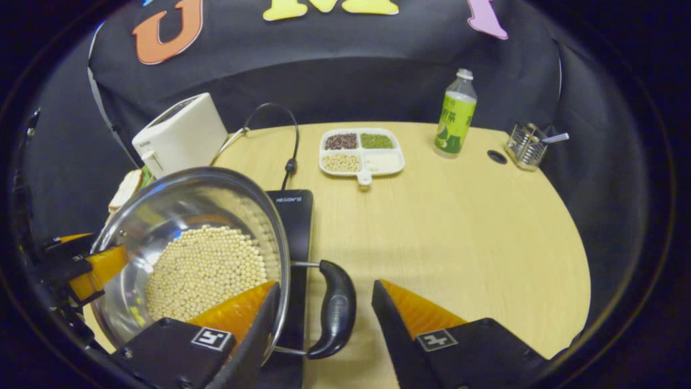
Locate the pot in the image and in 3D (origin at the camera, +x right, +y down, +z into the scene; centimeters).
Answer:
(179, 207), at (-20.8, 1.7, 20.5)

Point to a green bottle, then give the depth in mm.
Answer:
[456, 114], 330 mm

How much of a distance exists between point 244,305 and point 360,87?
586 mm

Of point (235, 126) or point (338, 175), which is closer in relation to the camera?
point (338, 175)

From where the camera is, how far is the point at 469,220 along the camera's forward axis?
30.1cm

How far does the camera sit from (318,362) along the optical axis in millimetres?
162

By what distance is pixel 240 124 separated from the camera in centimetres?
53.6

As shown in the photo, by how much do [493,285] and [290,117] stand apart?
638 mm

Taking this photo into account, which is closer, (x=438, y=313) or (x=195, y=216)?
(x=438, y=313)

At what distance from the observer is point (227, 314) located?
8.4 centimetres

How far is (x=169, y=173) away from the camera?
297mm

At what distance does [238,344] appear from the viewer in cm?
6.1

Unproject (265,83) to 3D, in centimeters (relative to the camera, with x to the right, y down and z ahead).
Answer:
(-20.3, -34.0, 46.1)

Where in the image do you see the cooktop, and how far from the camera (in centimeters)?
(297, 224), 23.7 centimeters

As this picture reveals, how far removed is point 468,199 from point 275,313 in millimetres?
354

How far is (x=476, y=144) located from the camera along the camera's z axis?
46.3cm

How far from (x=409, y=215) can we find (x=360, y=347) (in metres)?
0.219

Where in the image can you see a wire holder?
(523,144)

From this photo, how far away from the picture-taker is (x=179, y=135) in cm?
28.0

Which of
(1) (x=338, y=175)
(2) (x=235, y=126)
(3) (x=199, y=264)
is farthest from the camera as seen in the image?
(2) (x=235, y=126)

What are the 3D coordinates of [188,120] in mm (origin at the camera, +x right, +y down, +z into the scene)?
(-297, -167, 301)
